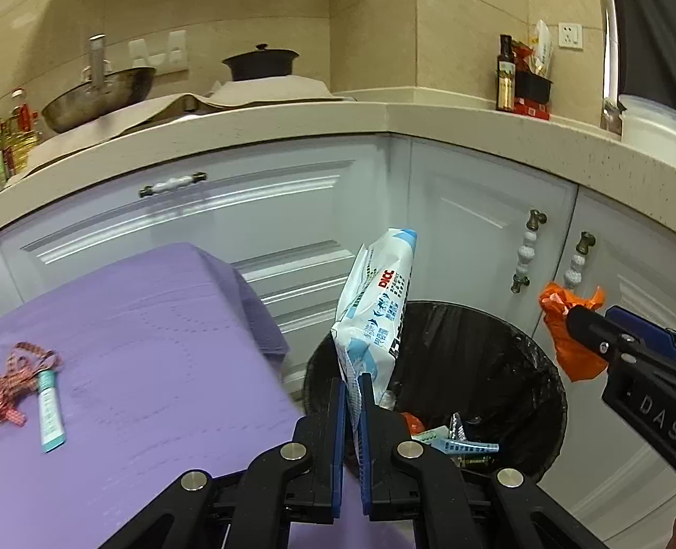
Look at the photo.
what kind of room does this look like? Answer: a kitchen
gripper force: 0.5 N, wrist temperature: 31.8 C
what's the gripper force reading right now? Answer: 0.5 N
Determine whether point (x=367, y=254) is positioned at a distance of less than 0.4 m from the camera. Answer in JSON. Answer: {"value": true}
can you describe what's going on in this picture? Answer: a black gripper is holding a crumpled blue and white wrapper over a black-lined bin that already has some trash in it, while another gripper on the right holds a piece of orange plastic. a purple-covered surface on the left has a checked strip of fabric and a small teal and white packet on it. behind them are white cabinets and a counter with cookware and bottles.
